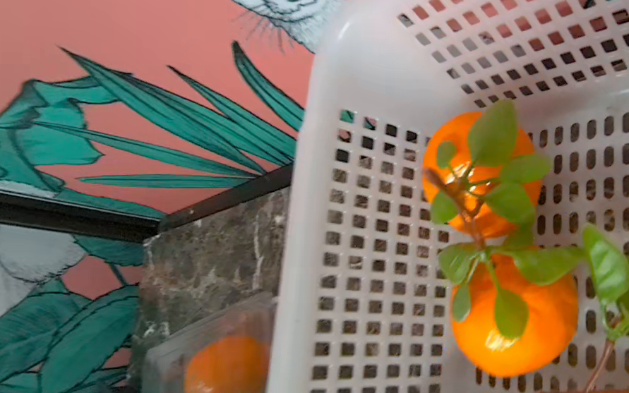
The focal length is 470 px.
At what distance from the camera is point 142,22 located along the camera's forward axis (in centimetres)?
33.7

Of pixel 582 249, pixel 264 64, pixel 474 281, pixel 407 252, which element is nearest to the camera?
pixel 582 249

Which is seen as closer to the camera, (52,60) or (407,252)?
(407,252)

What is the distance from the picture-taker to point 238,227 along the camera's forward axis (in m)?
0.528

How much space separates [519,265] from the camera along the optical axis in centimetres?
18.8

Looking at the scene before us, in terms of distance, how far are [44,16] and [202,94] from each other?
3.97 inches

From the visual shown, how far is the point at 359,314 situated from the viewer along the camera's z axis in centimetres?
25.1

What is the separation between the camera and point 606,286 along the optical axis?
6.72 inches

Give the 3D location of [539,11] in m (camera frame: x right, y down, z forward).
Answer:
(0.103, -0.080, 0.202)

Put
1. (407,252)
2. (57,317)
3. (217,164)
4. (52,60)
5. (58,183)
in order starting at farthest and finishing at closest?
1. (57,317)
2. (58,183)
3. (217,164)
4. (52,60)
5. (407,252)

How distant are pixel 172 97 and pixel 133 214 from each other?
363 millimetres

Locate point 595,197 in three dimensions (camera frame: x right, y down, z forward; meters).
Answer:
(0.143, 0.001, 0.216)

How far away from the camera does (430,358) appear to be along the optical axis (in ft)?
0.859

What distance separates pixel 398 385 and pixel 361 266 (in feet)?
0.209

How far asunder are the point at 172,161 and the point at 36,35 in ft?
0.625

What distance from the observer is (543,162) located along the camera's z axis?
0.681 feet

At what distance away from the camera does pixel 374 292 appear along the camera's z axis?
0.839 feet

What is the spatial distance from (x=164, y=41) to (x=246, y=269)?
0.221 meters

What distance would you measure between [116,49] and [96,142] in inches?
6.60

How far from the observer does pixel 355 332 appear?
0.249 meters

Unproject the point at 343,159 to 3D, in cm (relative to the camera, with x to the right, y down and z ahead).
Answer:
(1.8, -1.9, 26.6)

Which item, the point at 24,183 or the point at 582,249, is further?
the point at 24,183
